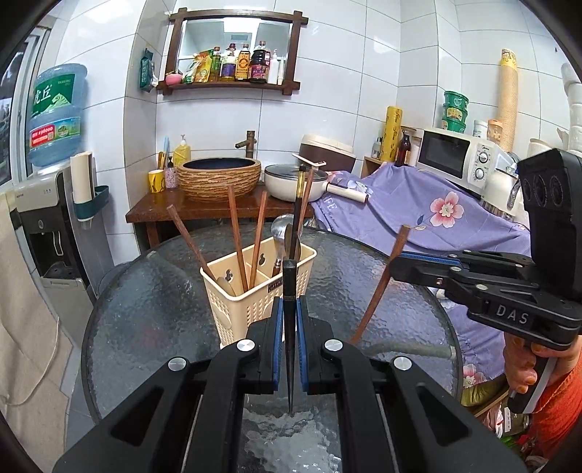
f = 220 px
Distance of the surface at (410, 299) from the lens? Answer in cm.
46.4 cm
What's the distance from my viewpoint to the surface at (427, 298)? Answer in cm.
46.3 cm
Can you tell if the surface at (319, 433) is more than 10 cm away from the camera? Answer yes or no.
yes
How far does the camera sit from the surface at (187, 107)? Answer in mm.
947 mm
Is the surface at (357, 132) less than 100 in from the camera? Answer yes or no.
yes
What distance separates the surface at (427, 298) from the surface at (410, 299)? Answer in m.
0.053 m
